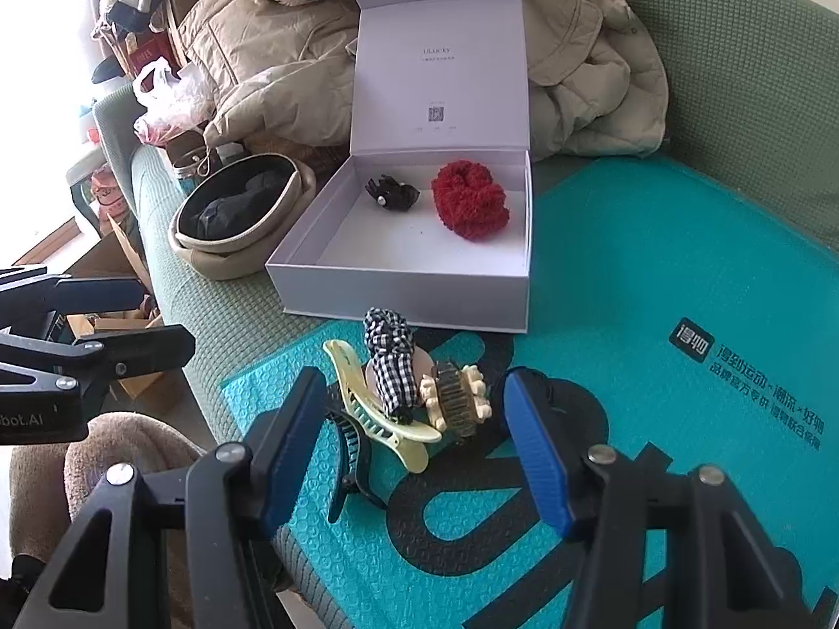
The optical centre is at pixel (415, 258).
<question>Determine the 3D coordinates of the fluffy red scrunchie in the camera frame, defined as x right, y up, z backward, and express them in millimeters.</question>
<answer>(54, 71, -385)</answer>
